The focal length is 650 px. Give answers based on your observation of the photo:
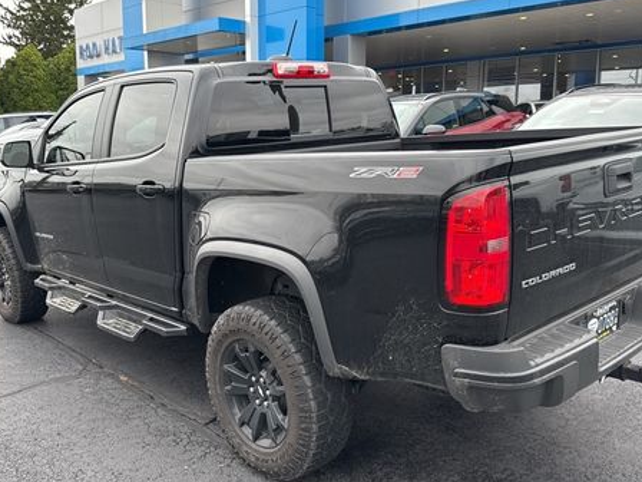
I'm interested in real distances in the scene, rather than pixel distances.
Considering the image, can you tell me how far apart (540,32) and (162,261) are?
768 inches

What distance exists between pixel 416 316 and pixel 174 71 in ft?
6.95

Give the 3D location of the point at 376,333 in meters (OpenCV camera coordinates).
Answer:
(0.22, 0.37, 2.58)

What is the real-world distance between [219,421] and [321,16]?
17422 mm

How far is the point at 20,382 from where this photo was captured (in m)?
4.31

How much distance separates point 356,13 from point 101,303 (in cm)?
1712

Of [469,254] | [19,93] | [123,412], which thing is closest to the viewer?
[469,254]

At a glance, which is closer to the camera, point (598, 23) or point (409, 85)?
point (598, 23)

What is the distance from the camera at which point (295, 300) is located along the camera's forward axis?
3.15 meters

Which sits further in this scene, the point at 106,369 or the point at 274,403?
the point at 106,369

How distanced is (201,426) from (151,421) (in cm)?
31

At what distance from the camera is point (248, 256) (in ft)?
9.78

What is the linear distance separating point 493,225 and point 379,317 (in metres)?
0.59

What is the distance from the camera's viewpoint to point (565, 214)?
101 inches

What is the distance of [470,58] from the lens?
26121mm

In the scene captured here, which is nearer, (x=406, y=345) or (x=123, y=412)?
(x=406, y=345)

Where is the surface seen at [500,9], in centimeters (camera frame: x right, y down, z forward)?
(444, -572, 1597)

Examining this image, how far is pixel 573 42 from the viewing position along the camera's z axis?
22.4 metres

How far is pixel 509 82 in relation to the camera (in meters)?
25.2

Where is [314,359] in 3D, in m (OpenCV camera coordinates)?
(-0.03, 0.53, 2.88)

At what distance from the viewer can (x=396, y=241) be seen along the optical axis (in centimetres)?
246

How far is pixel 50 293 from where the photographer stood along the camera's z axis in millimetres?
4798

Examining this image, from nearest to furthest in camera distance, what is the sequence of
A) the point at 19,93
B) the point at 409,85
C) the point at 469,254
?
1. the point at 469,254
2. the point at 409,85
3. the point at 19,93
